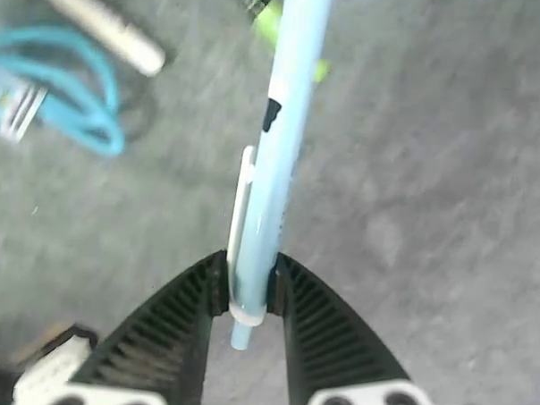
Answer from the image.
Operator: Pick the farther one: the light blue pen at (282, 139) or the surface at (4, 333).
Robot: Probably the surface at (4, 333).
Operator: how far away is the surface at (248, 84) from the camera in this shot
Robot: 0.205 m or so.
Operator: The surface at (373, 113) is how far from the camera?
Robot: Depth: 0.209 m.
